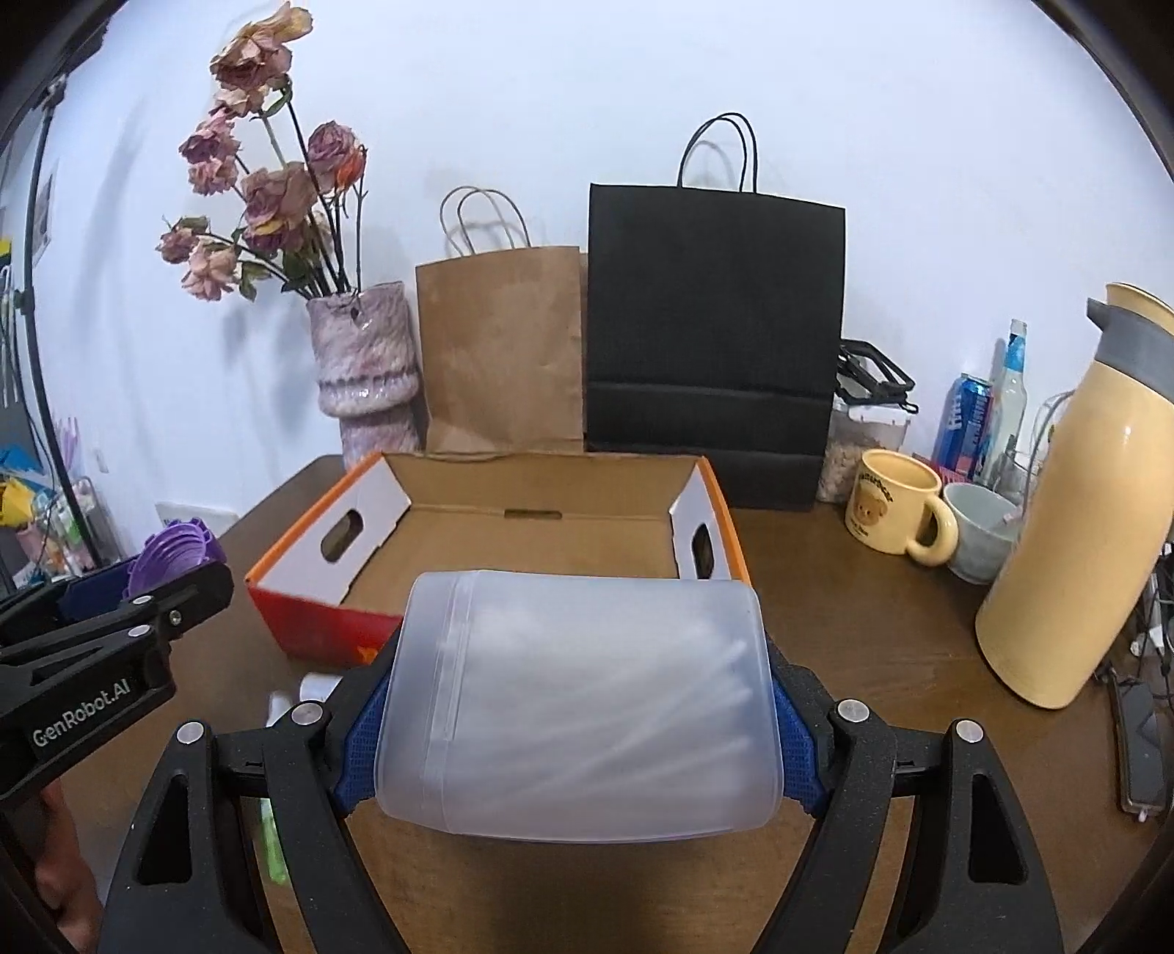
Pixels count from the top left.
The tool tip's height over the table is 5.6 in.
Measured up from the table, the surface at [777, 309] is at 8.3 in.
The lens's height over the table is 9.3 in.
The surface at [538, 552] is 0.0 in above the table.
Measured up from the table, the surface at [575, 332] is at 6.6 in.
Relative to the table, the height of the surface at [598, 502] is 0.8 in.
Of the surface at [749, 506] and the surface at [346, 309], the surface at [749, 506] is lower.
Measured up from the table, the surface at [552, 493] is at 1.1 in.
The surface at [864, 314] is 8.5 in above the table.
